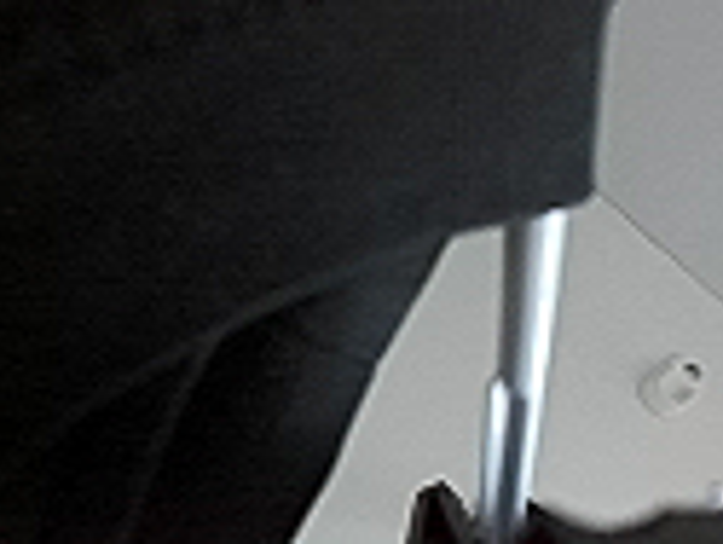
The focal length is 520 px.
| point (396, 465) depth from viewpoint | 0.32 metres |
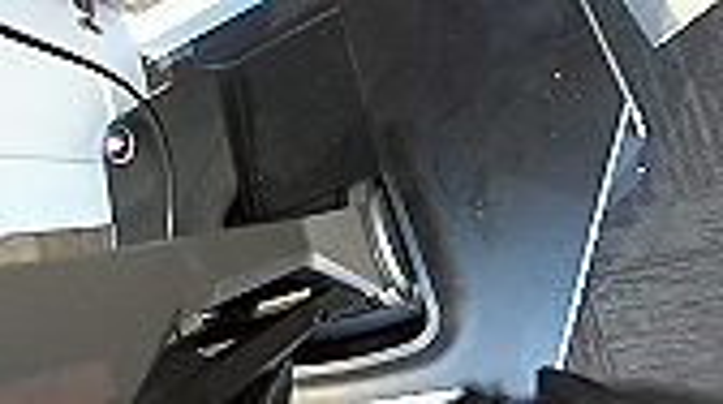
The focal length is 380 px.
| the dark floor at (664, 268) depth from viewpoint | 0.58 metres |
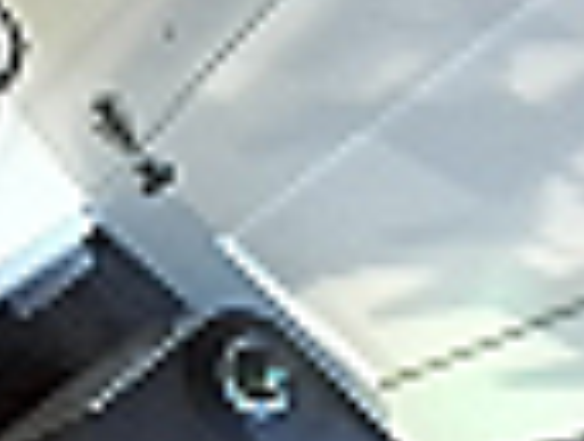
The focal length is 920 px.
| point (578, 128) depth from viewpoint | 0.55 metres |
